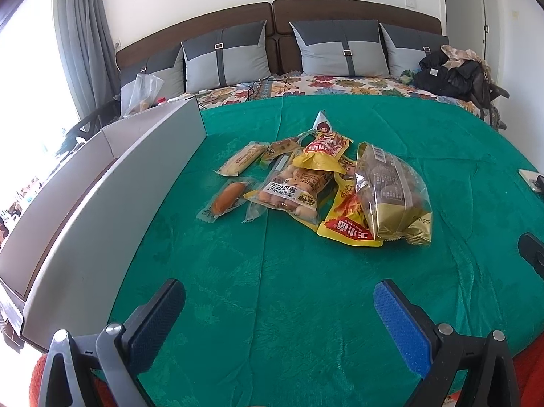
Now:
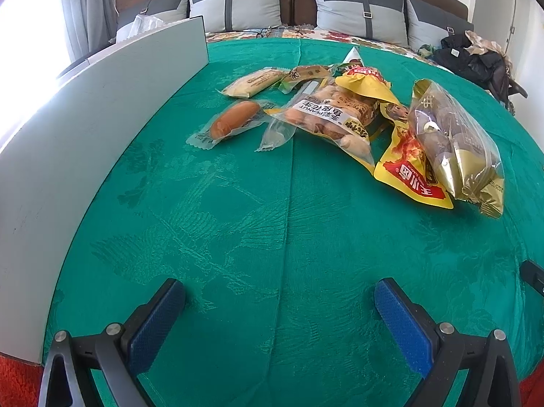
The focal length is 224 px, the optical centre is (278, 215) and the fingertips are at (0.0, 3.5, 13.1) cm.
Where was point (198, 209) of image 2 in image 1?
[208, 264]
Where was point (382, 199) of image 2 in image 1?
[326, 247]
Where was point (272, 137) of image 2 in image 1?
[252, 212]
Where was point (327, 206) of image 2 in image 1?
[287, 256]
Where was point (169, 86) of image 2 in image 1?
[177, 166]
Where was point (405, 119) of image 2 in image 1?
[353, 177]
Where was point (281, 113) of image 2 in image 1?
[256, 195]
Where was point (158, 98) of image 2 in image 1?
[170, 178]
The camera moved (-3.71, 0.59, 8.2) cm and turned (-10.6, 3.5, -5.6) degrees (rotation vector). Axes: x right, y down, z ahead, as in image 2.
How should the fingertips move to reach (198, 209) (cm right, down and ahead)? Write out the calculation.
Match in image 1: (208, 264)
Lens distortion: small
Corrected for the turn = (208, 264) rotated by (10.6, -3.5, 5.6) degrees = (192, 215)
Parallax in x = 192 - 198 = -6 px, too small to triangulate
Estimated depth ≈ 13.6 cm
Right of the camera ≈ -5.1 cm
Down from the camera ≈ -0.4 cm
Offset = (right, down, depth) - fingertips = (-5.1, -0.4, 13.6) - (0.0, 3.5, 13.1) = (-5.1, -3.9, 0.5) cm
Between the fingers? no
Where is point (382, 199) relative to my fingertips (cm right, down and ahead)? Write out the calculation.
Match in image 1: (326, 247)
Lens distortion: too large to triangulate
Estimated depth ≈ 14.0 cm
Right of the camera ≈ 7.1 cm
Down from the camera ≈ -1.1 cm
Offset = (right, down, depth) - fingertips = (7.1, -1.1, 14.0) - (0.0, 3.5, 13.1) = (7.1, -4.6, 0.9) cm
Between the fingers? no
